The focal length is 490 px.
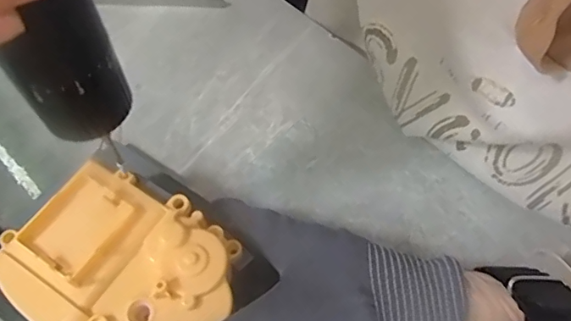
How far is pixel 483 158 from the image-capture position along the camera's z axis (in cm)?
27.1

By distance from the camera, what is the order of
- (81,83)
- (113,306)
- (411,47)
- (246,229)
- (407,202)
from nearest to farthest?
1. (81,83)
2. (113,306)
3. (246,229)
4. (411,47)
5. (407,202)

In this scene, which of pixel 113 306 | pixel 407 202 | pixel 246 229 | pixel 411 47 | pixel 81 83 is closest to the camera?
pixel 81 83

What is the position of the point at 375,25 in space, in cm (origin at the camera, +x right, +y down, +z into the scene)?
(4.8, -7.2, 26.6)

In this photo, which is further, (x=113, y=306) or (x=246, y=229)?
(x=246, y=229)

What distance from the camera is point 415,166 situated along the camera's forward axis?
0.292m

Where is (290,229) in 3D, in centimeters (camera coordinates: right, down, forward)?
(0.2, 3.1, 22.4)

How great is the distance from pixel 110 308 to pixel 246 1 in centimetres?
23.9

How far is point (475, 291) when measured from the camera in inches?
8.04

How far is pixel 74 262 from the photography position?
205 millimetres

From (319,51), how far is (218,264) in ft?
0.606

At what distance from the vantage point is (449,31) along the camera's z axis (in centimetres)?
22.7

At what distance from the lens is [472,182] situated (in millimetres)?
288

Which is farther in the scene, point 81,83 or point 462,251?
point 462,251

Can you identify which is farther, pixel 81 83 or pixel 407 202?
pixel 407 202

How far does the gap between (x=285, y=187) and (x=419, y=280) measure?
4.07 inches

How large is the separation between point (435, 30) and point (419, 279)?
0.114m

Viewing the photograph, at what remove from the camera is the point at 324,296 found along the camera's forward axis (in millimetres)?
193

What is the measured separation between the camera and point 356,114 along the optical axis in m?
0.308

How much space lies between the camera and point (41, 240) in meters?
0.208

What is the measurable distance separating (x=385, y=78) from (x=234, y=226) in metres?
0.119

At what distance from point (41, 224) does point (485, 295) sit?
190 millimetres

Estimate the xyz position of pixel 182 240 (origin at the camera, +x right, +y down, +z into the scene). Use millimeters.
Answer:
(-42, 33, 201)
